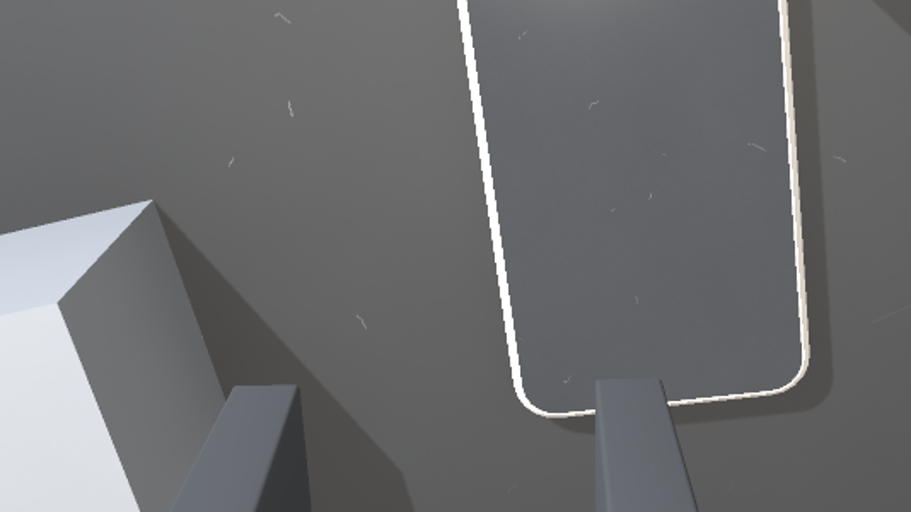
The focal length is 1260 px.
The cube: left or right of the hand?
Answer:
left
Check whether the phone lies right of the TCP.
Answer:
yep
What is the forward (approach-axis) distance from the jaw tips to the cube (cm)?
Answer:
6.6
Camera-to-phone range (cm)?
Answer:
27.1
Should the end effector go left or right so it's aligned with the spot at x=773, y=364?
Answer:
right
